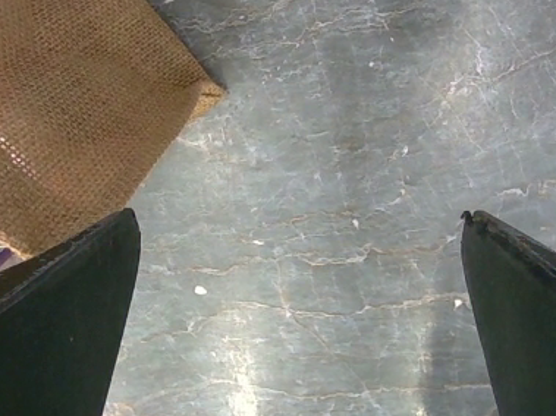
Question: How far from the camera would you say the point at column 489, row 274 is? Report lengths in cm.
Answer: 12.7

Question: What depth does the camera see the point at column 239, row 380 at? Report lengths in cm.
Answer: 40.1

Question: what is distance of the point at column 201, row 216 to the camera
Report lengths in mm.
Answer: 340

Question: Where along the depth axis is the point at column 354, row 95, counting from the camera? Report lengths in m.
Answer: 0.287

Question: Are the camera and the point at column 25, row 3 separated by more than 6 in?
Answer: yes

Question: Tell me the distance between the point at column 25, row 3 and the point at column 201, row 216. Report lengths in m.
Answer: 0.150

